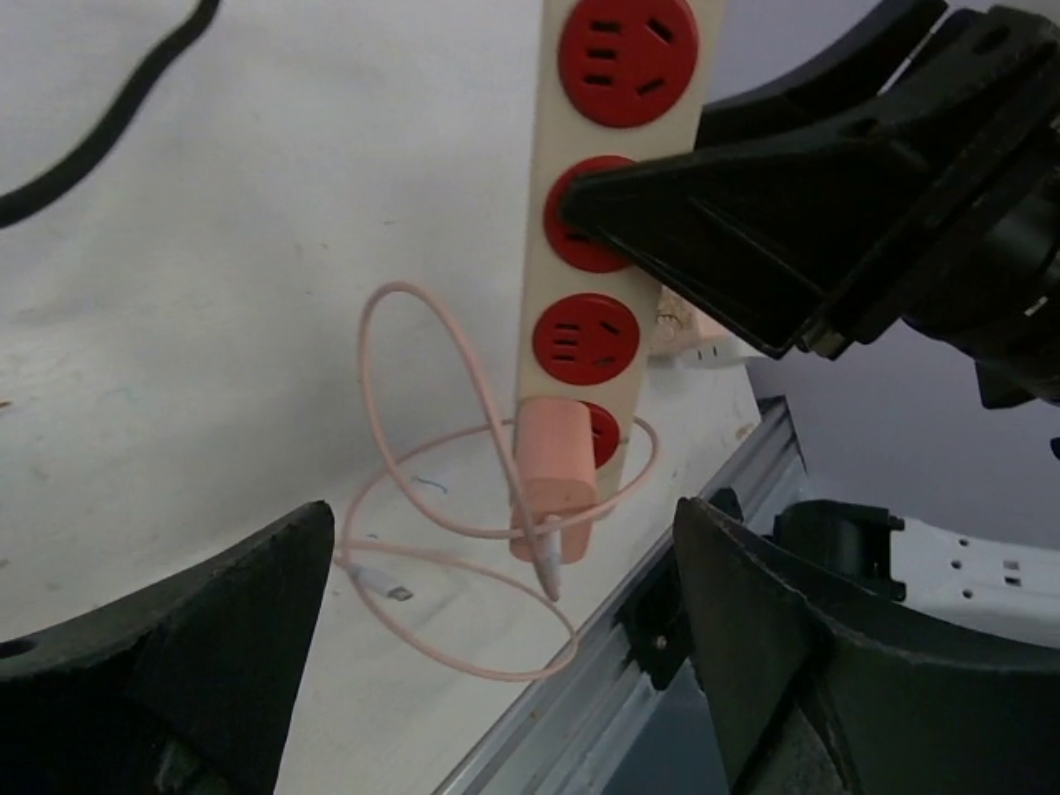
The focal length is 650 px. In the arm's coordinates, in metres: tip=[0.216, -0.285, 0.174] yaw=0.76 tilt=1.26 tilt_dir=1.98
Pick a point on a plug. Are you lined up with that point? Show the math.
Plug: at (558, 472)
Where the gripper would land, going straight down: (212, 538)
Gap right in the picture ≈ 0.049 m
Gap up in the picture ≈ 0.017 m
Picture right, in the arm's axes = (cos(yaw), sin(yaw)) = (cos(0.76), sin(0.76)) = (0.725, 0.689)
Picture up, in the arm's axes = (-sin(yaw), cos(yaw)) = (-0.689, 0.725)
Move = gap right * picture right + gap up * picture up = 0.049 * (0.725, 0.689) + 0.017 * (-0.689, 0.725) = (0.024, 0.046) m
New position = tip + move = (0.216, -0.285) + (0.024, 0.046) = (0.240, -0.239) m
Distance to move = sqrt(0.024^2 + 0.046^2) = 0.052 m
Lined up (within 0.02 m)? 0.052 >= 0.02, so no
